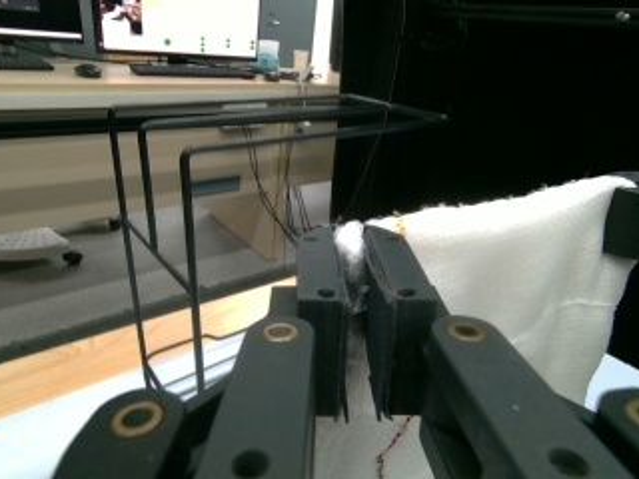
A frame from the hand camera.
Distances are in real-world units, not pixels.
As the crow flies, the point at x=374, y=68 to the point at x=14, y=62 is 110 cm.
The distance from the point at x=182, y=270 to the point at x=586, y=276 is 171 cm.
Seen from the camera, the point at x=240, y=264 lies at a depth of 183 cm.
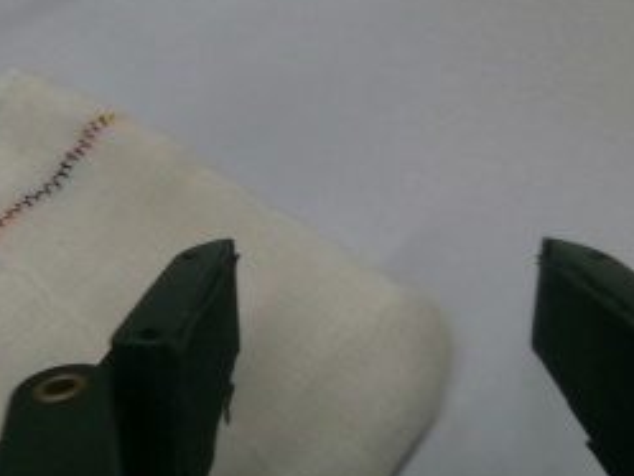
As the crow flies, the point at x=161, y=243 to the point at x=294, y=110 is 6 cm.
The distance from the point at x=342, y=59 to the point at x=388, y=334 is 10 cm.
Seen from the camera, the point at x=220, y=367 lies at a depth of 9 cm.
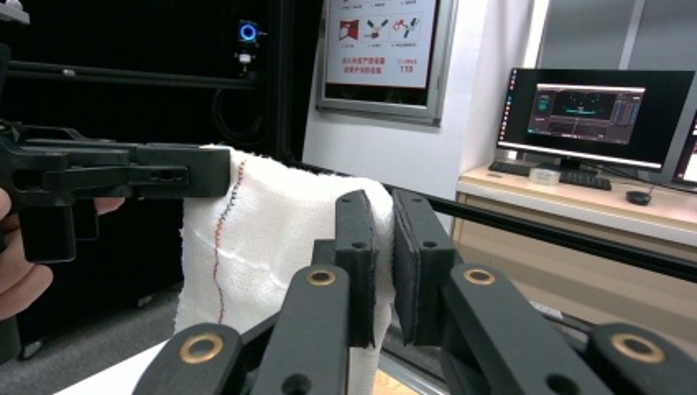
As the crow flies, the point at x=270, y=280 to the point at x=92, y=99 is 125 cm.
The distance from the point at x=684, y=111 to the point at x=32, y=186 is 175 cm.
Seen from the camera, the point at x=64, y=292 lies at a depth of 136 cm.
